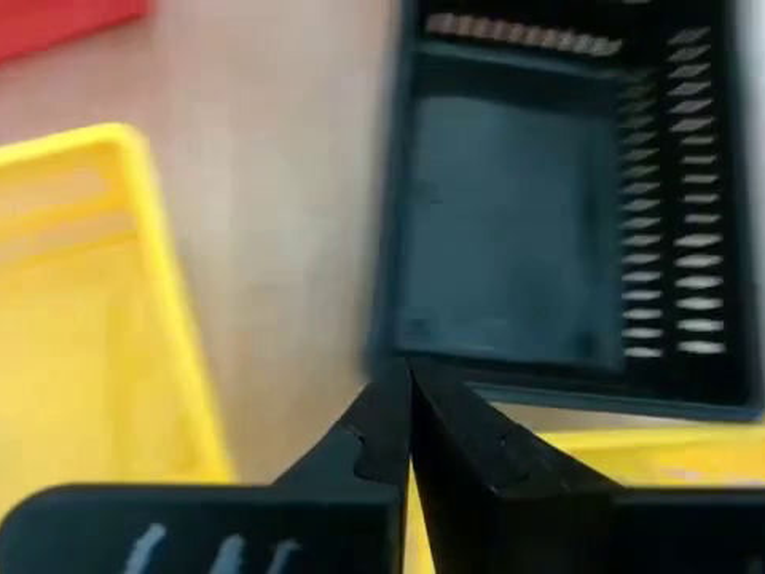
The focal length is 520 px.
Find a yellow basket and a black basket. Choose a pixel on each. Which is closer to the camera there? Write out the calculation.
Yellow basket: at (26, 377), depth ≈ 17.1 cm
Black basket: at (564, 289), depth ≈ 19.2 cm
Compare the depths: 17.1 < 19.2
Answer: yellow basket
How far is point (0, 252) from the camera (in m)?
0.163
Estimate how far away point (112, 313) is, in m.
0.177
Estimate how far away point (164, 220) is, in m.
0.187
